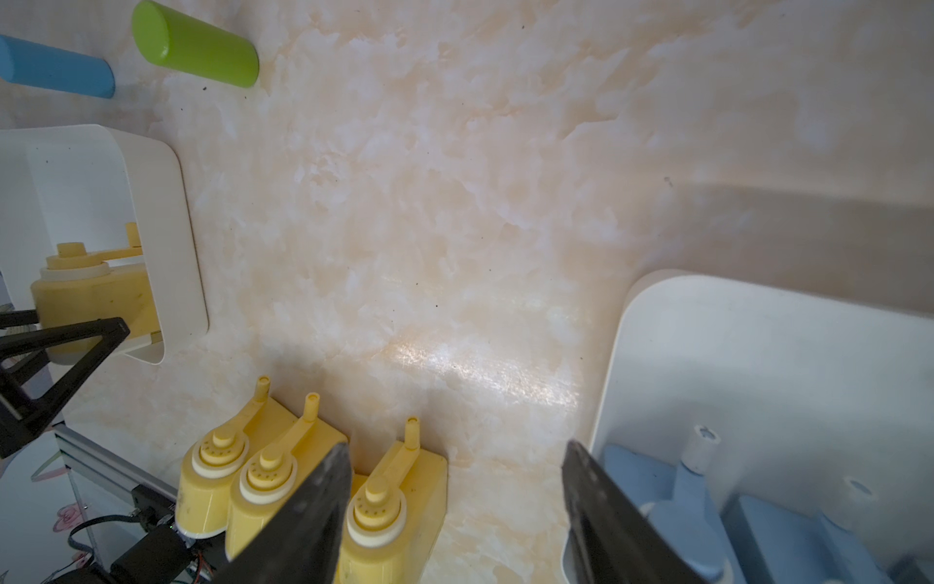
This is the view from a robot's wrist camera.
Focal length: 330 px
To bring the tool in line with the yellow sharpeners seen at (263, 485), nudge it left.
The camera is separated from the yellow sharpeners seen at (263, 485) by 21.4 cm.
